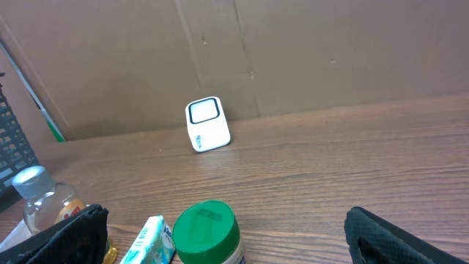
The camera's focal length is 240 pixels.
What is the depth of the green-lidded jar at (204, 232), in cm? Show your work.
Real size ≈ 6.6 cm
Endpoints: (173, 232), (239, 232)
Size in the image = 239 - 173 = 66 px
Depth = focal length * real size / size in the image = 240 * 6.6 / 66 = 24.0 cm
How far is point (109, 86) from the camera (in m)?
0.770
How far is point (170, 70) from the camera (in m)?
0.668
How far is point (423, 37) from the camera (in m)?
0.474
